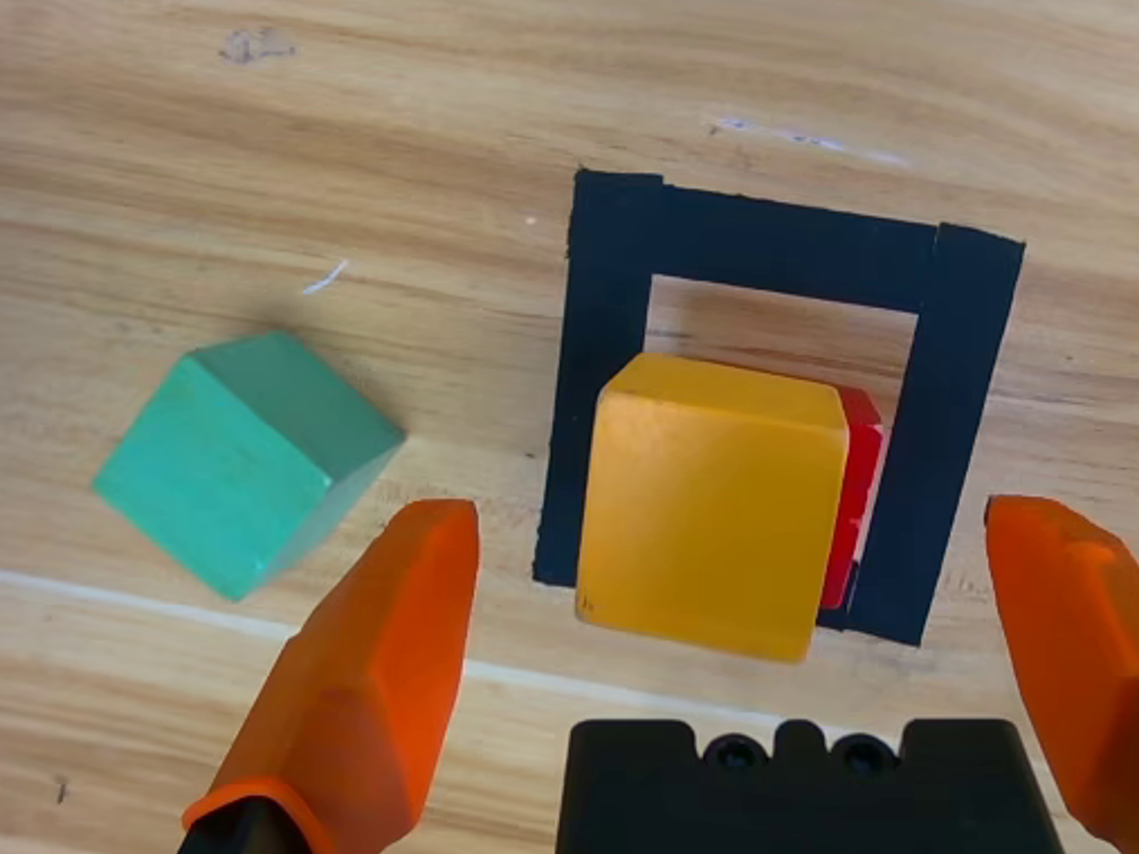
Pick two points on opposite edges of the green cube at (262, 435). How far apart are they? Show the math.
True size: about 5.5 cm
Opposite edges: (168, 550), (325, 361)
Apparent size = sqrt((325 - 168)^2 + (550 - 361)^2) = 246 px
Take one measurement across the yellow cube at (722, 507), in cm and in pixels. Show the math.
True size: about 3.8 cm
Opposite edges: (589, 484), (832, 527)
Apparent size = sqrt((832 - 589)^2 + (527 - 484)^2) = 247 px
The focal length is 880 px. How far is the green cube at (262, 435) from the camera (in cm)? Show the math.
Depth = focal length * true size / apparent size = 880 * 5.5 / 246 = 19.7 cm
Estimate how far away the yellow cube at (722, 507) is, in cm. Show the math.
Depth = focal length * true size / apparent size = 880 * 3.8 / 247 = 13.5 cm
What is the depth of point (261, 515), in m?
0.187
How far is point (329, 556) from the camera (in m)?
0.234
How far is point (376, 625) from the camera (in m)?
0.106
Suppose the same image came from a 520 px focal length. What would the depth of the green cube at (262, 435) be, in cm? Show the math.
Depth = focal length * true size / apparent size = 520 * 5.5 / 246 = 11.6 cm
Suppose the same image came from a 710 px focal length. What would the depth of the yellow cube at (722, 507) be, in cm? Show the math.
Depth = focal length * true size / apparent size = 710 * 3.8 / 247 = 10.9 cm
